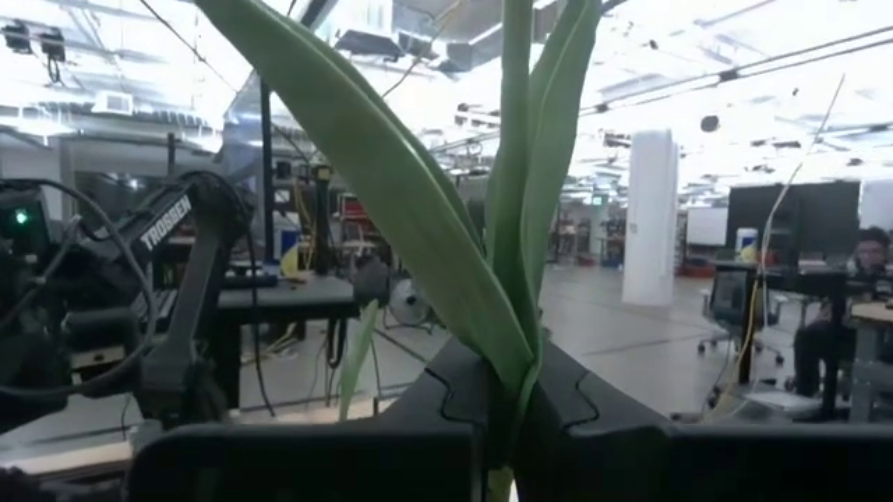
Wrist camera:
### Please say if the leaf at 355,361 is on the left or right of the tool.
left

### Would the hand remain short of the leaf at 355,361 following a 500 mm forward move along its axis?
no

